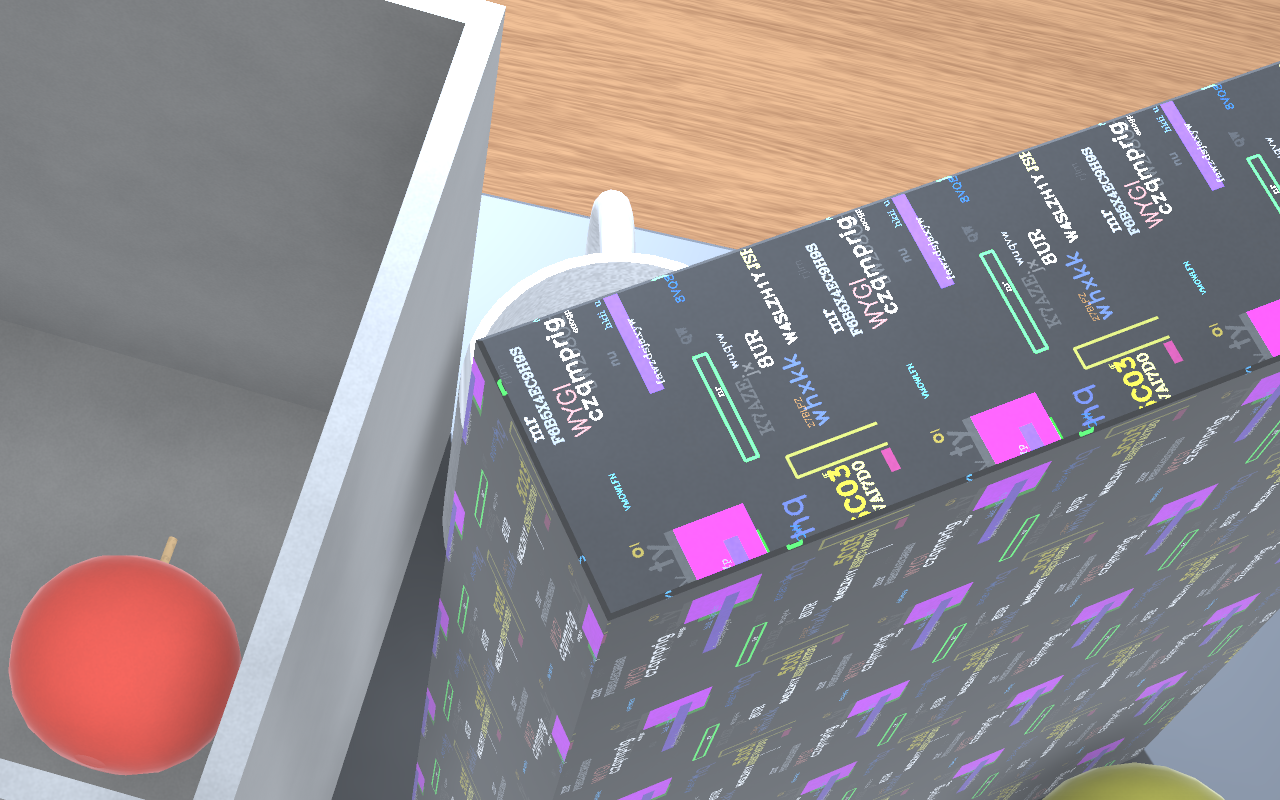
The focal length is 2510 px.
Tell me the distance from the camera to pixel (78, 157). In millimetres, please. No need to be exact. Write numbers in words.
Six hundred forty-seven millimetres
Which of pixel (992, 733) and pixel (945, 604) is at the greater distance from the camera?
Pixel (992, 733)
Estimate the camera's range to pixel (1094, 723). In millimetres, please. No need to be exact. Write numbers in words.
Six hundred fifty-three millimetres
